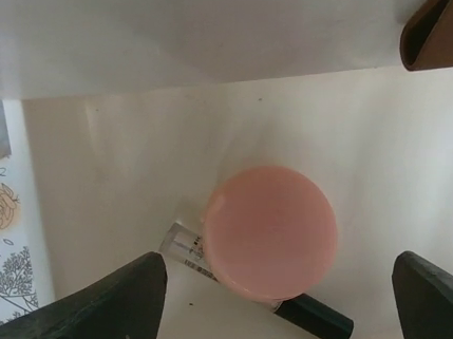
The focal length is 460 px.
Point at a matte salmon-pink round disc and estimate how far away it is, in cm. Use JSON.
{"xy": [268, 231], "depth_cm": 18.0}
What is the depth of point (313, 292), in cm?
20.6
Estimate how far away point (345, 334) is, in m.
0.197
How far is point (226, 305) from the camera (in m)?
0.201
